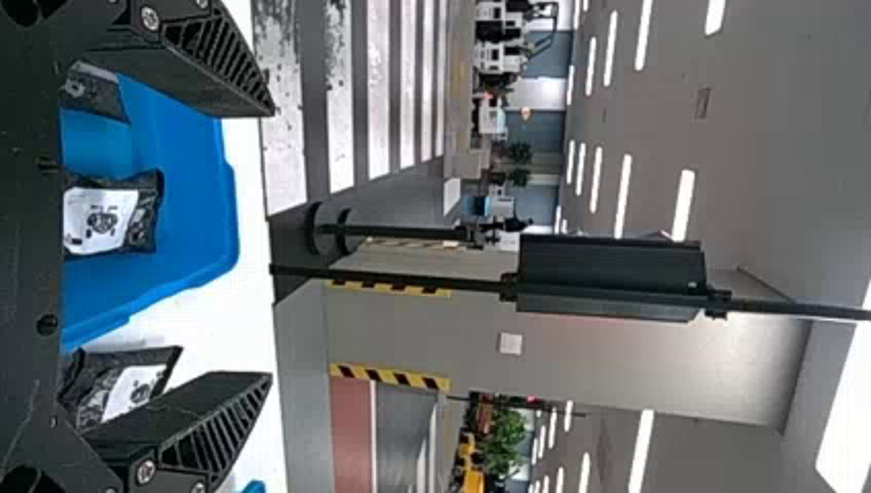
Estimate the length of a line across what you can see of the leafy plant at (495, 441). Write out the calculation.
Real size ≈ 92.9 cm
Endpoints: (482, 439), (519, 445)
Size in pixels = √((519 − 482)² + (445 − 439)²) = 37 px
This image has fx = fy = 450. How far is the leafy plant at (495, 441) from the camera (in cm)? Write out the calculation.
Distance from the camera = focal length × real size ÷ size in pixels = 450 × 92.9 ÷ 37 = 1129.9 cm
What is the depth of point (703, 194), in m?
3.824
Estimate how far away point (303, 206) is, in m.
2.467
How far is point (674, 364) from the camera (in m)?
2.493
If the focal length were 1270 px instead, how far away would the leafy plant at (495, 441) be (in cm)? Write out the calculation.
Distance from the camera = focal length × real size ÷ size in pixels = 1270 × 92.9 ÷ 37 = 3188.7 cm
